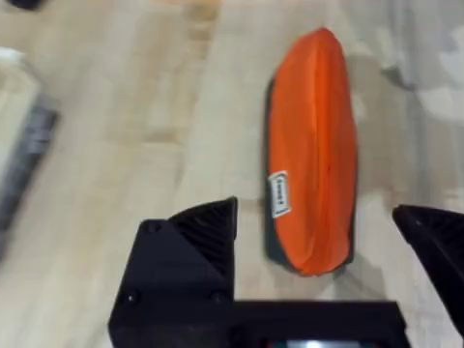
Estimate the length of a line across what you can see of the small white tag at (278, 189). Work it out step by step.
Physical span ≈ 3.6 cm
Opposite edges: (277, 172), (281, 216)
Span in the image = sqrt((281 - 277)^2 + (216 - 172)^2) = 44 px
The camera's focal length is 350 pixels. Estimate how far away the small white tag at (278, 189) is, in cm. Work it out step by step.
Distance = focal length * physical span / span in the image = 350 * 3.6 / 44 = 28.6 cm
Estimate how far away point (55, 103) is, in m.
0.368
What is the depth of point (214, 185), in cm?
34.1
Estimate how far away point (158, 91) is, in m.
0.377
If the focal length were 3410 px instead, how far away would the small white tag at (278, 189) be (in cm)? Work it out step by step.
Distance = focal length * physical span / span in the image = 3410 * 3.6 / 44 = 279.0 cm
